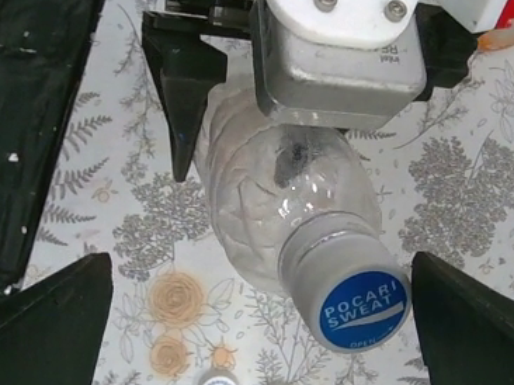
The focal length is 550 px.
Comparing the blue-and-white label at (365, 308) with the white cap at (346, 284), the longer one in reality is the white cap.
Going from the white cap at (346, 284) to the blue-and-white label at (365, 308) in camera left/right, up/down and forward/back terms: 6 millimeters right, 7 millimeters down and 3 millimeters forward.
